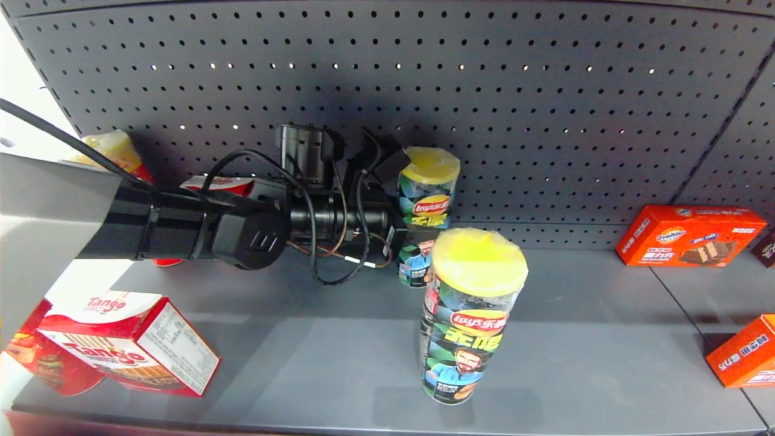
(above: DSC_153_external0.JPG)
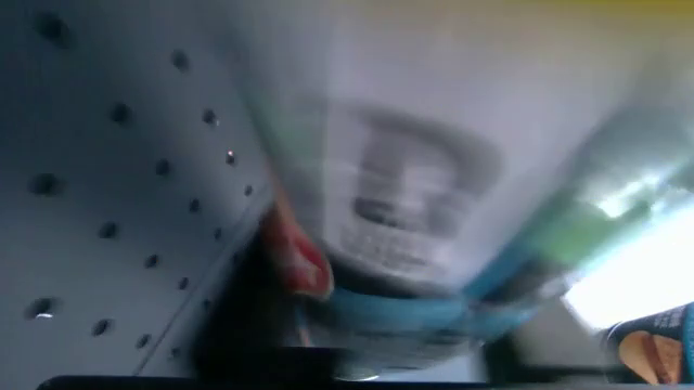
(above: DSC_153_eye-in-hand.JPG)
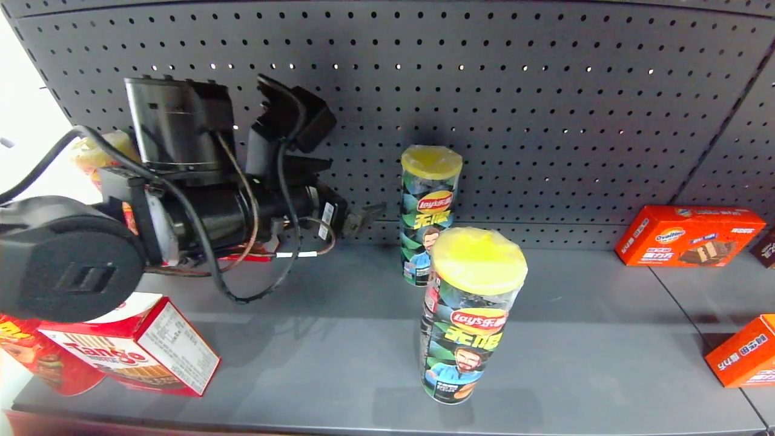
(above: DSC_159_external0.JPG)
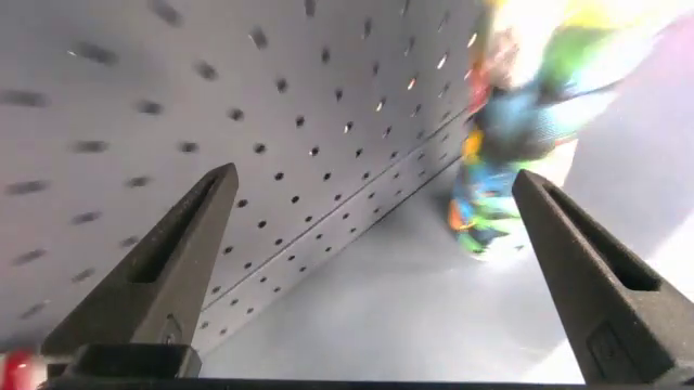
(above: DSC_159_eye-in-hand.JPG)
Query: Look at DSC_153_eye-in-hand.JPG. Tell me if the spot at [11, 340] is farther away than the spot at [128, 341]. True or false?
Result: False.
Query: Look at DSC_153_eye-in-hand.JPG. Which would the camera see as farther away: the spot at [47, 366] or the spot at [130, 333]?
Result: The spot at [130, 333].
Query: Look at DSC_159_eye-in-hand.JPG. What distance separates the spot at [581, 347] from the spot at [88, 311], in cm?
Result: 11.4 centimetres.
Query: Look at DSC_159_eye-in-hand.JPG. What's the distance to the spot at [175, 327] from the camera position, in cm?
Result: 8.4 centimetres.
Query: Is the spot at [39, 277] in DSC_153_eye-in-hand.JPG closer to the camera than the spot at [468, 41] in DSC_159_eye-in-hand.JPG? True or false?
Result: True.
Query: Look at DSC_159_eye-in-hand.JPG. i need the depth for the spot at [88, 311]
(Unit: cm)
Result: 7.1 centimetres.
